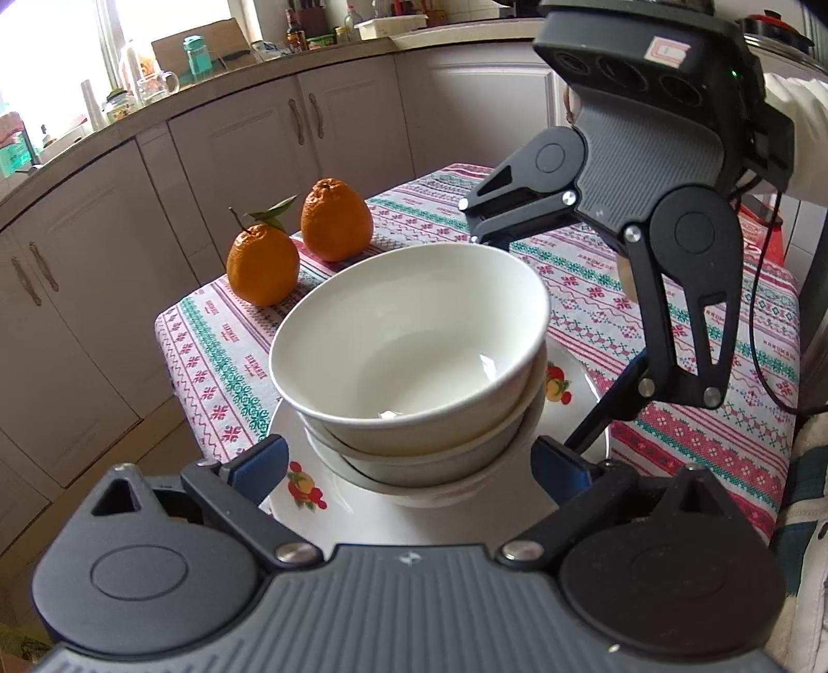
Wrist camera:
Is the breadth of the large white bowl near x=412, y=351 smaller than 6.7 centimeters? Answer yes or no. no
